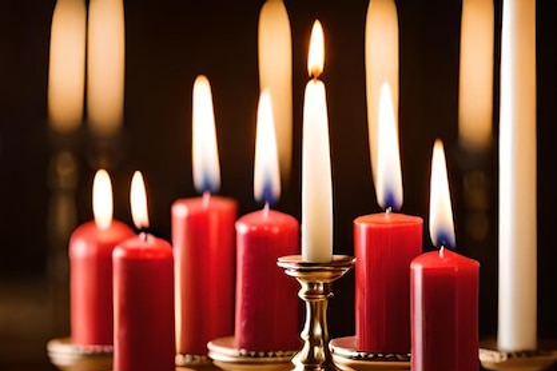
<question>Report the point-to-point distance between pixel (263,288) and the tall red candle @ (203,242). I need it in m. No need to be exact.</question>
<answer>Around 0.1 meters</answer>
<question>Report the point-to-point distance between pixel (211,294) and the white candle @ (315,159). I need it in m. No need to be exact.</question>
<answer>Around 0.3 meters</answer>
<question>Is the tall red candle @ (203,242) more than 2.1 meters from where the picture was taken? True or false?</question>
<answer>False</answer>
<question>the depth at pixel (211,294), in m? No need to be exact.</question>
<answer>Around 1.5 meters</answer>
